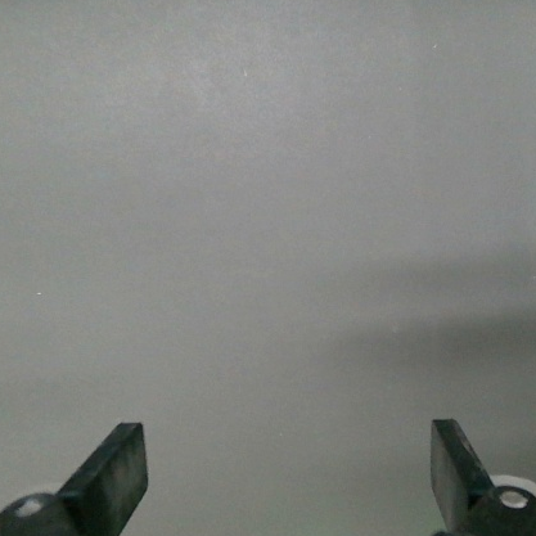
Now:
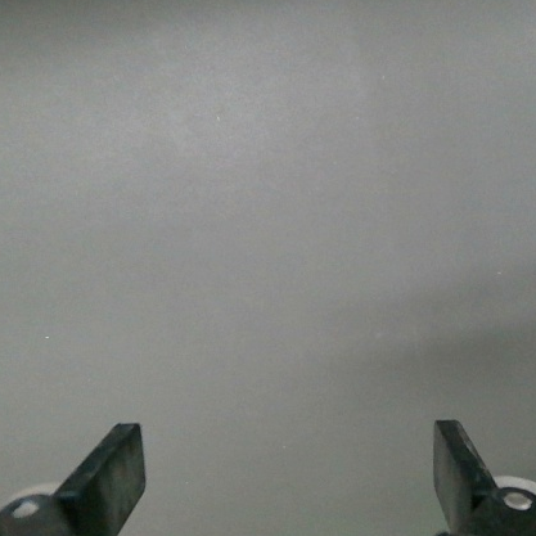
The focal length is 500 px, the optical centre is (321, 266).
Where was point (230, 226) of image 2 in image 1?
[247, 195]
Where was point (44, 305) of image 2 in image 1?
[38, 258]
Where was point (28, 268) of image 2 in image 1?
[24, 216]
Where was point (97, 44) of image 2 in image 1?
out of view
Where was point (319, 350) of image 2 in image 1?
[328, 338]
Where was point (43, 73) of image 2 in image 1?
[54, 1]
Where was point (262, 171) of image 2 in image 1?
[288, 138]
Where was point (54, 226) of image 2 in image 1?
[55, 175]
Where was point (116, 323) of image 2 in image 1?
[113, 286]
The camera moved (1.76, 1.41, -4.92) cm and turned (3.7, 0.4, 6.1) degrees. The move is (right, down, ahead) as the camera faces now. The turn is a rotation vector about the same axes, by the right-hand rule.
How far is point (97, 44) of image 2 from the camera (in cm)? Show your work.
Same point in image 1: out of view, so can't triangulate
Estimated depth ≈ 54.7 cm
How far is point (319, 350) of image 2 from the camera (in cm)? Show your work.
Same point in image 1: (328, 338)
Lens distortion: small
Corrected for the turn = (328, 338) rotated by (-3.7, -0.4, -6.1) degrees = (334, 370)
Parallax in y = 370 - 350 = 20 px
Pixels from centre = 370 - 266 = 104 px
Depth = (focal length × move down - pixels from centre × move ahead) / parallax = (500 × 1.41 - 104 × (-4.92)) / 20 = (705 - (-511.68)) / 20 = 1216.68 / 20 = 60.8 cm
